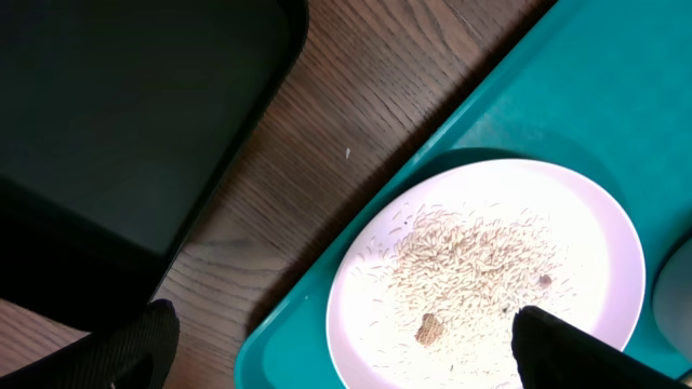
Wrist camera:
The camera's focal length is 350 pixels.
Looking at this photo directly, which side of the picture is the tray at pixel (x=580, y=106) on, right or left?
right
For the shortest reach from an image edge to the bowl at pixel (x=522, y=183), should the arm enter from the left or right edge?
right
